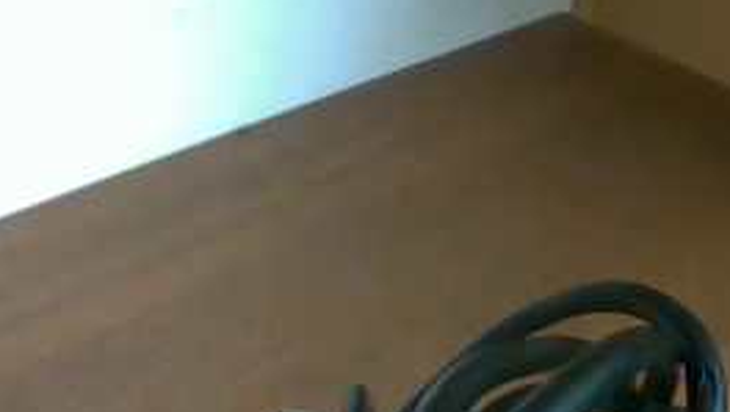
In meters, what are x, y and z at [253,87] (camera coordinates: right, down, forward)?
(-0.092, -0.098, 0.769)

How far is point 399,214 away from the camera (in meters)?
0.69

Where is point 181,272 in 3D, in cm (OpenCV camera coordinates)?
(-12.4, 4.6, 62.4)

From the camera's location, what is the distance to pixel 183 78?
2.359ft

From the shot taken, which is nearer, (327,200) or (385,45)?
(327,200)

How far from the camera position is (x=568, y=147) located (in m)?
0.78

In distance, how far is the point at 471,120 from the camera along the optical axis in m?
0.81

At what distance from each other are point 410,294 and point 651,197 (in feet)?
0.79

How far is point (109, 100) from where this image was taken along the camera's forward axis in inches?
26.82

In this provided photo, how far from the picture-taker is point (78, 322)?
0.58 metres

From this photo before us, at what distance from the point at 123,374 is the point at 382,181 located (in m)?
0.27

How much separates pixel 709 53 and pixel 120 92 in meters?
0.58

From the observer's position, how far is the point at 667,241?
2.212ft

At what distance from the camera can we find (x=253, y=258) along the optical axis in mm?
638

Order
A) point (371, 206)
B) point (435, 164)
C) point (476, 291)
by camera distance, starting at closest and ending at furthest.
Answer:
point (476, 291), point (371, 206), point (435, 164)

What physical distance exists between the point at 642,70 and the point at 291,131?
0.38 m

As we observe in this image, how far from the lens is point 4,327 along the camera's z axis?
57.5 centimetres

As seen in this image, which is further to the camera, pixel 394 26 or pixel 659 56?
pixel 659 56

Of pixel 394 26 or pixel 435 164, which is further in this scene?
pixel 394 26

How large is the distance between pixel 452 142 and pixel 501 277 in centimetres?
18.2

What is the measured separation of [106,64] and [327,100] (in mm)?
220

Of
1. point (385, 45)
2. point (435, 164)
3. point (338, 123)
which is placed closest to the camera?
point (435, 164)

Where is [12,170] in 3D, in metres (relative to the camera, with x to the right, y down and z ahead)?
(-0.246, -0.024, 0.656)
